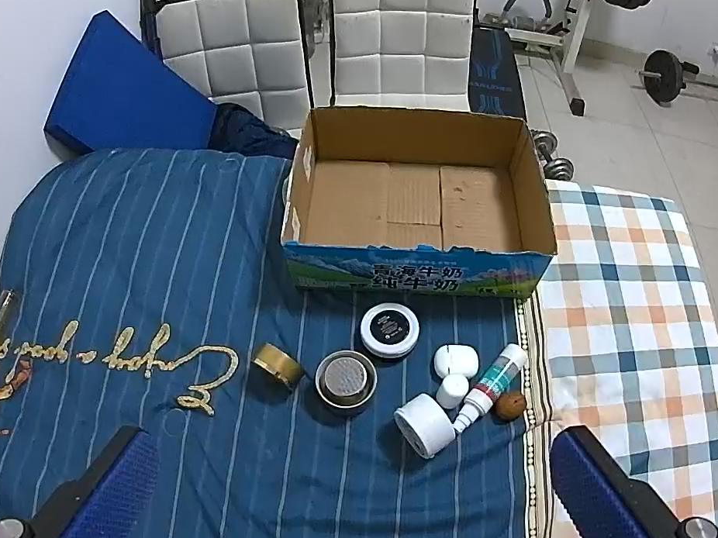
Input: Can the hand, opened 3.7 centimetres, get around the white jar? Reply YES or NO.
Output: NO.
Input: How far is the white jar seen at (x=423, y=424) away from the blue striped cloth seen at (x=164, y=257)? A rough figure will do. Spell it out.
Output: Forty-three centimetres.
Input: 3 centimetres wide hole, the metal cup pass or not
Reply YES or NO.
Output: NO.
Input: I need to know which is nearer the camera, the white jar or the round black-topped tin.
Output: The white jar.
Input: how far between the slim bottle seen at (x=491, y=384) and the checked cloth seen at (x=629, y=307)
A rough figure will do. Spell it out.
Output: Twenty-six centimetres.
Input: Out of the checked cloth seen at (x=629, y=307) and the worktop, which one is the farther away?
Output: The checked cloth.
